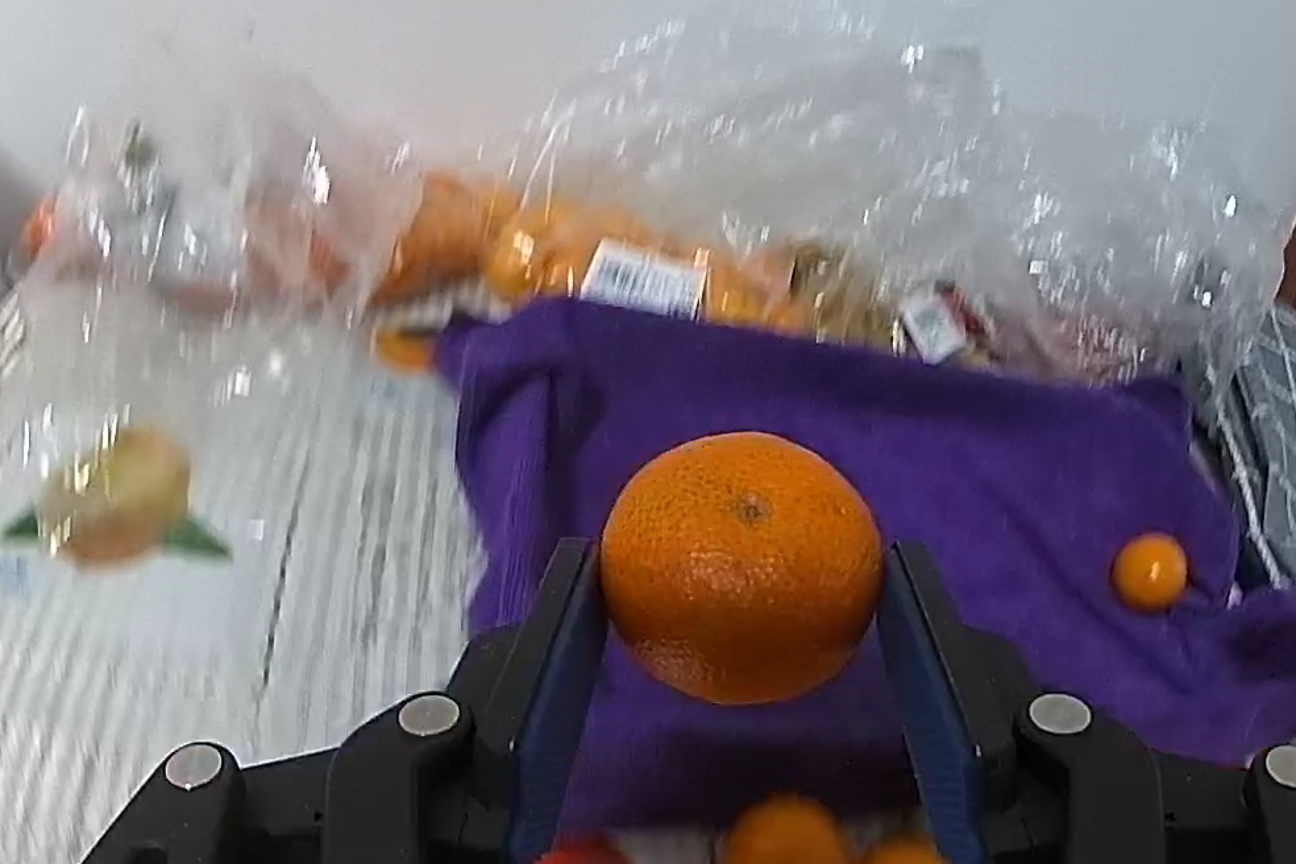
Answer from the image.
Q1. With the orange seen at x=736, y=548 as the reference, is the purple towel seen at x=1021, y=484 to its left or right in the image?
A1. right

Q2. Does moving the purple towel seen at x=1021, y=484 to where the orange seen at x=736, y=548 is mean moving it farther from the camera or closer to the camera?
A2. closer

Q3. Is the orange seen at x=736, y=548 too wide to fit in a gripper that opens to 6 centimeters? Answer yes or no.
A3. No

